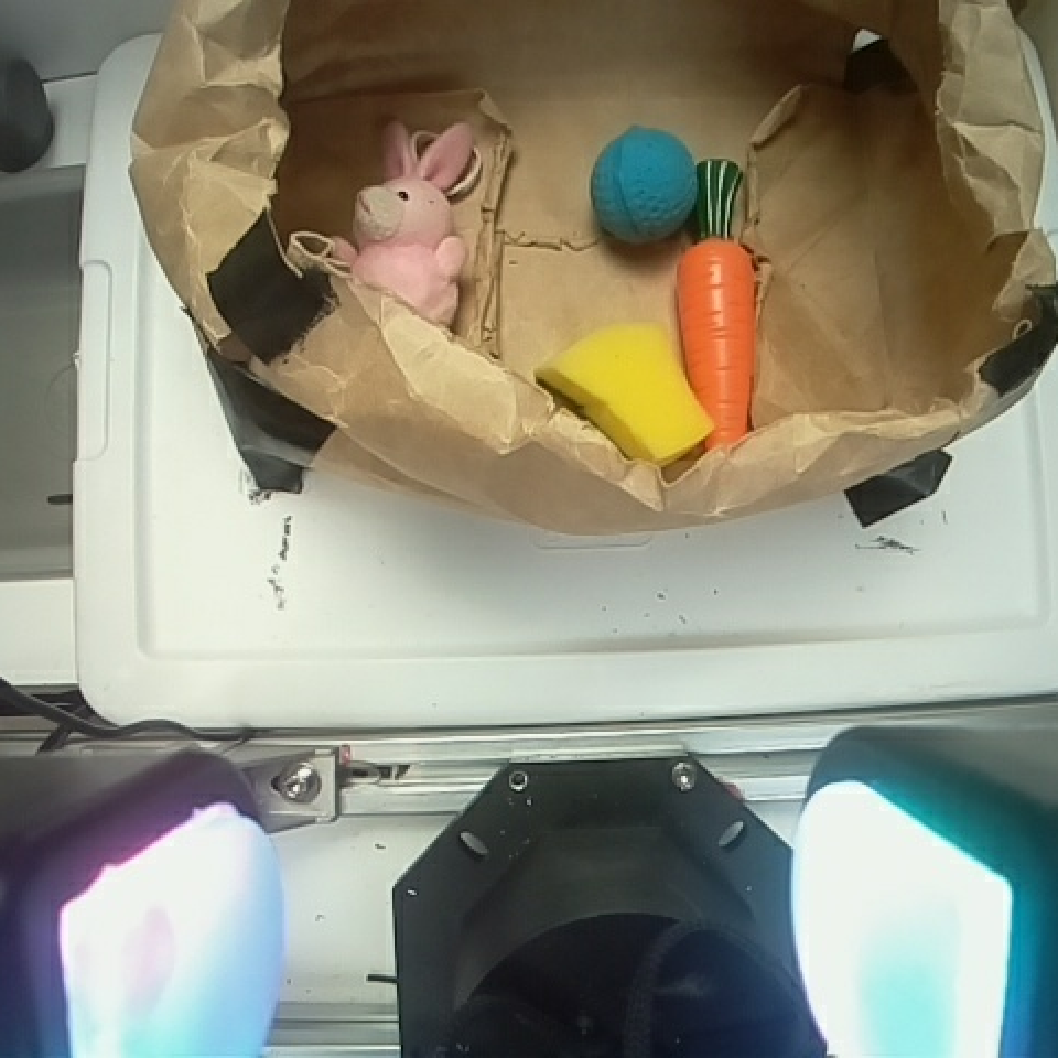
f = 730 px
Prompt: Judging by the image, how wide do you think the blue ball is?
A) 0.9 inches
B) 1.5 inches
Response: B

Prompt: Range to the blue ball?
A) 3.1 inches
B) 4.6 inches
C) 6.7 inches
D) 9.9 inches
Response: D

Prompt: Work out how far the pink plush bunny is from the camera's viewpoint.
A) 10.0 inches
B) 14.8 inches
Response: A

